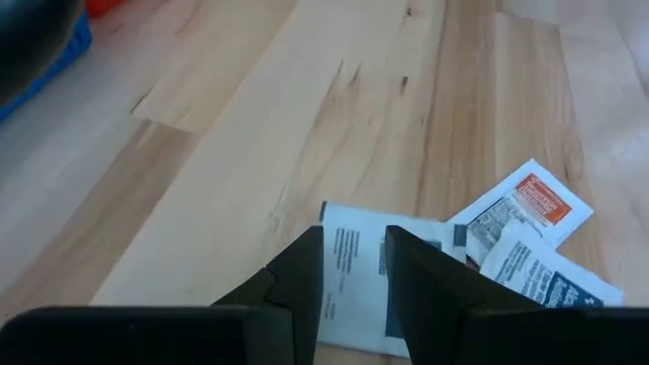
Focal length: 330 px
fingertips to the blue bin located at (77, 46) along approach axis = 8 cm
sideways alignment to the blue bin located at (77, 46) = Left 14 cm
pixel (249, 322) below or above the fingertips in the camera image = Below
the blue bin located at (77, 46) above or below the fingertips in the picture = Above
